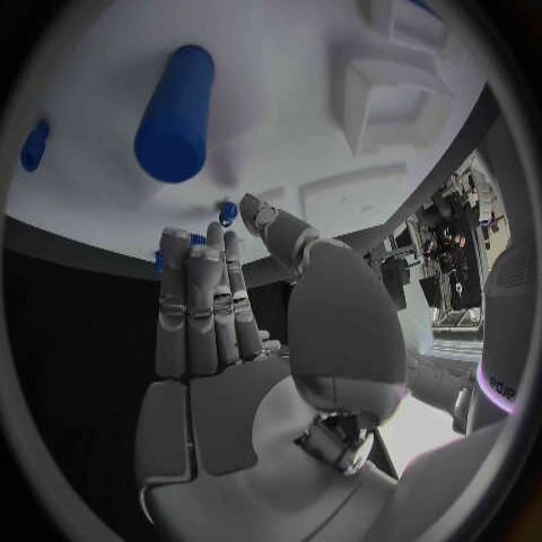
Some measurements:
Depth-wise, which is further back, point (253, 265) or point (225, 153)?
Point (253, 265) is further away.
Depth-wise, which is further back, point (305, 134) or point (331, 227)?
Point (331, 227) is further away.
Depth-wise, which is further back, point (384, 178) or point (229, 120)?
Point (384, 178) is further away.
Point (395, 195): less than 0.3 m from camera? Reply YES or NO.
YES
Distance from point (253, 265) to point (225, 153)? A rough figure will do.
Around 0.28 m.
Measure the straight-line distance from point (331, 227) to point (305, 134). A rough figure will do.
Best guess: 0.15 m.
